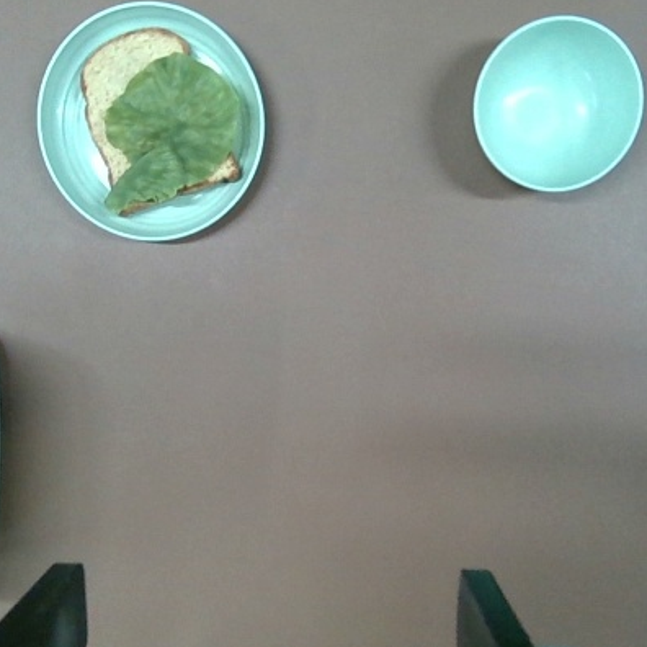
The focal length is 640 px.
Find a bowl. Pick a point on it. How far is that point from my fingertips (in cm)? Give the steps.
Where the fingertips would meet: at (272, 604), depth: about 16.4 cm
Bowl: at (559, 95), depth: about 54.7 cm
Forward = object depth - fingertip depth = 54.7 - 16.4 = 38.3 cm
Right of the fingertips: about 22.5 cm
Down from the fingertips: about -29.7 cm
Total distance = sqrt(forward^2 + right^2 + down^2) = sqrt(38.3^2 + 22.5^2 + (-29.7)^2) = 53.4 cm
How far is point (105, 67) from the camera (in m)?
0.54
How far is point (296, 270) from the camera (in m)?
0.59
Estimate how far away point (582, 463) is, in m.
0.61
